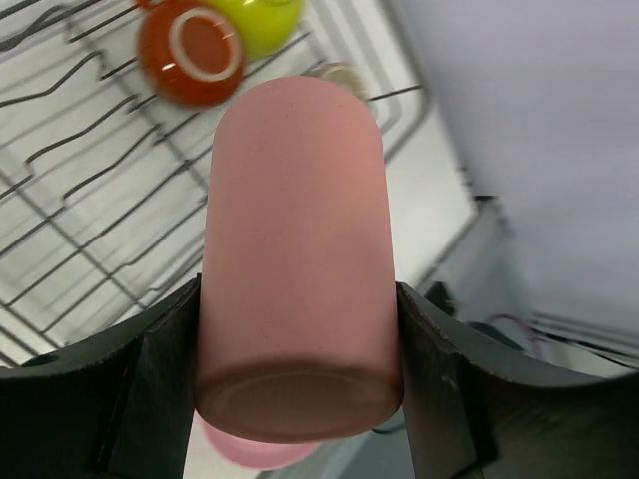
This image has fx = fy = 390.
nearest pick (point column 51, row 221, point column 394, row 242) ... Point column 51, row 221.
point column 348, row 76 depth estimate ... 389 millimetres.
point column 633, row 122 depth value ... 451 millimetres.
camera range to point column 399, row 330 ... 124 millimetres.
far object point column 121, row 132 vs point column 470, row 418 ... Point column 121, row 132.
